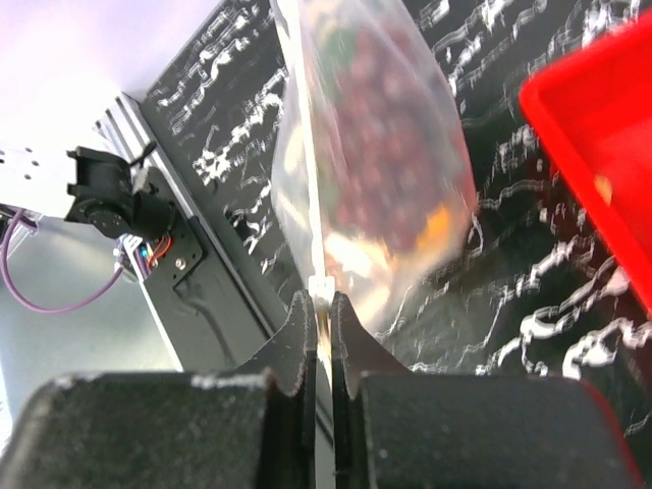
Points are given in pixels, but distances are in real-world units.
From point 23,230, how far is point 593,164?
3.021 feet

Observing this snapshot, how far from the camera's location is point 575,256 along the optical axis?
0.340 metres

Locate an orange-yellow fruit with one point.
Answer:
(444, 220)

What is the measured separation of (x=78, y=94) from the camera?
67.6 centimetres

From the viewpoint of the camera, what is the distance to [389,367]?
7.9cm

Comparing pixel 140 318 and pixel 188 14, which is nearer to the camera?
pixel 140 318

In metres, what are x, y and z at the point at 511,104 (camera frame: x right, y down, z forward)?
(0.182, -0.145, 0.396)

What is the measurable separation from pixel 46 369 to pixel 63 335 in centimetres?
5.9

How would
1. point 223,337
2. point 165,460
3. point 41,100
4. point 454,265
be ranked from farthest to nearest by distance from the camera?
1. point 41,100
2. point 223,337
3. point 454,265
4. point 165,460

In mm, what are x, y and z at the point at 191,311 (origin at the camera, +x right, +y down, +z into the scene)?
(-180, 81, 514)

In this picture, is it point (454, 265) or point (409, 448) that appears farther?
point (454, 265)

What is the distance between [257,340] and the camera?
0.461 metres

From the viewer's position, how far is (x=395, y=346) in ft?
1.281

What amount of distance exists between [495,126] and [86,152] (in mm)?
446

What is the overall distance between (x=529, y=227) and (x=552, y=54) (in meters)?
0.179

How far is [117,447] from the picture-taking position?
0.099 feet

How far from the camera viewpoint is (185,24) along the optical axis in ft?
2.218

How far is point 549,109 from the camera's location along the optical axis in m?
0.332
